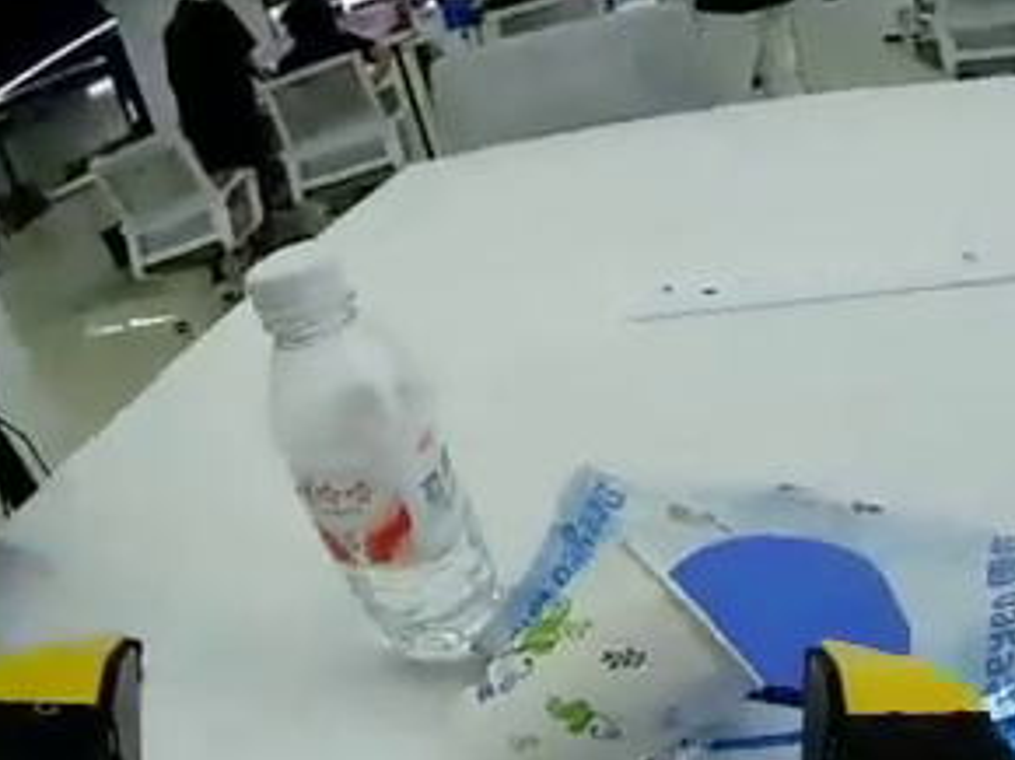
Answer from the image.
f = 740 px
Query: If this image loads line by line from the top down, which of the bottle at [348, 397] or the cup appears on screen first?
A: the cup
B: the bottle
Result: B
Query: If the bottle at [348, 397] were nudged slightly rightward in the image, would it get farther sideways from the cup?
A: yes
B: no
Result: B
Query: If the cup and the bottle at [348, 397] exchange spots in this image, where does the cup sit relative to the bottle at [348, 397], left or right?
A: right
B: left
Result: B
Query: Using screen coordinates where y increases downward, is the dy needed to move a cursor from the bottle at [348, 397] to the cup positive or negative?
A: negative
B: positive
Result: B
